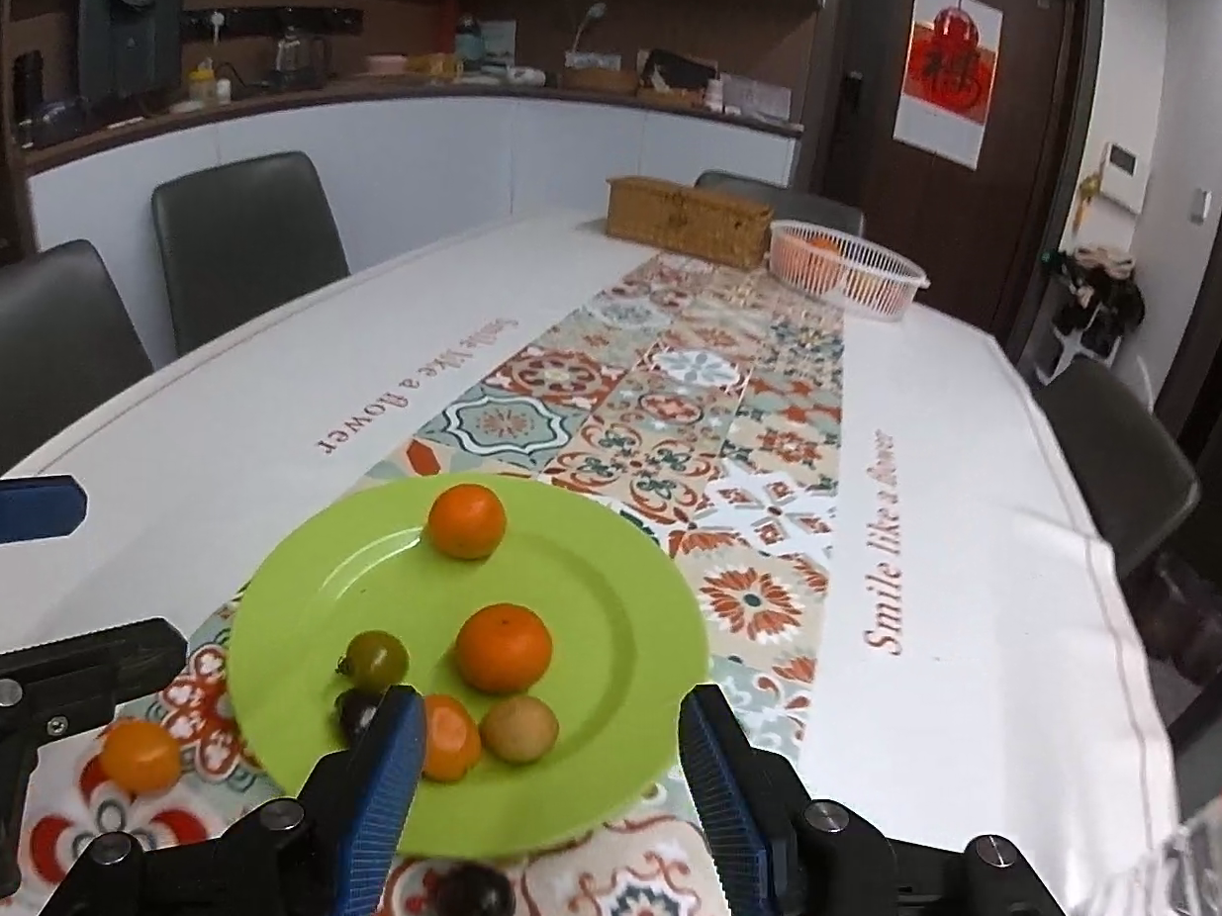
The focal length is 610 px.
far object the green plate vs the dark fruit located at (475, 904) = green plate
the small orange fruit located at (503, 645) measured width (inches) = 1.6
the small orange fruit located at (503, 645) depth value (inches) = 9.7
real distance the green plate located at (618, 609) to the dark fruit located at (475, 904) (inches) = 6.3
